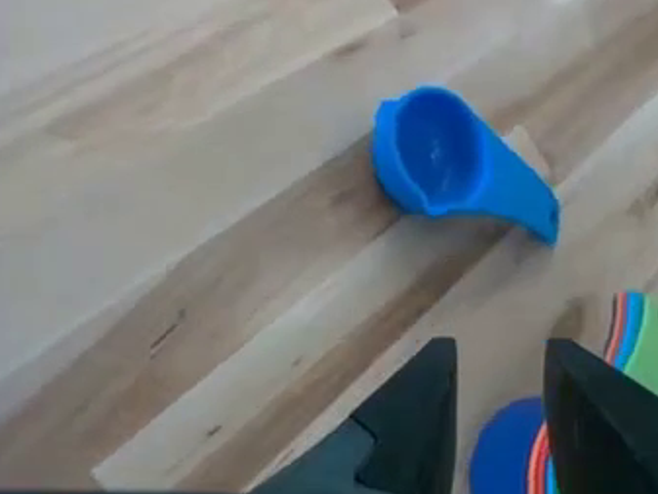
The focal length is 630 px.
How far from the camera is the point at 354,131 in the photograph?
32.1cm

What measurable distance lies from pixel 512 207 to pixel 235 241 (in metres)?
0.140

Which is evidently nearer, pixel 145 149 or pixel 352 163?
pixel 145 149

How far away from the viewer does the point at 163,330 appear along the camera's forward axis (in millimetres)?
267

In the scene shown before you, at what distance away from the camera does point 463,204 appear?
0.991ft

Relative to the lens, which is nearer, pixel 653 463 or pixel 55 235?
pixel 653 463

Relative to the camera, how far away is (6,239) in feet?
0.838

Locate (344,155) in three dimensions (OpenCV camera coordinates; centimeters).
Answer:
(0.9, -4.5, 31.7)

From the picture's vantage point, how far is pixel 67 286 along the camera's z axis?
0.259 meters

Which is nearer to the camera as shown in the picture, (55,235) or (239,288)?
(55,235)

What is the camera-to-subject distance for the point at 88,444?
0.815 ft

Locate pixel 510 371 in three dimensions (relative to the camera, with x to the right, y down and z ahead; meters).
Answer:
(0.097, 0.067, 0.325)

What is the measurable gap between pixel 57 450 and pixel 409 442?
0.211 metres

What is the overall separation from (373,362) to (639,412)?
0.751 ft

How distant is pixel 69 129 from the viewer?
272 millimetres

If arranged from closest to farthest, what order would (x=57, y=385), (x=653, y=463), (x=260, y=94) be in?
1. (x=653, y=463)
2. (x=57, y=385)
3. (x=260, y=94)

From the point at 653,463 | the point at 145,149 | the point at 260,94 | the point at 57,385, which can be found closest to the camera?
the point at 653,463

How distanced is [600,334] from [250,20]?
0.256 metres

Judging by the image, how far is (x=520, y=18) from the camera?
0.387m

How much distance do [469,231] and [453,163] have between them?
0.038m

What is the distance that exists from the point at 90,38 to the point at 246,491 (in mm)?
198

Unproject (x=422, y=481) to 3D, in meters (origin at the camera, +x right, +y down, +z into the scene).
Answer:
(0.009, 0.023, 0.060)

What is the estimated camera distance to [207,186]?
0.943ft
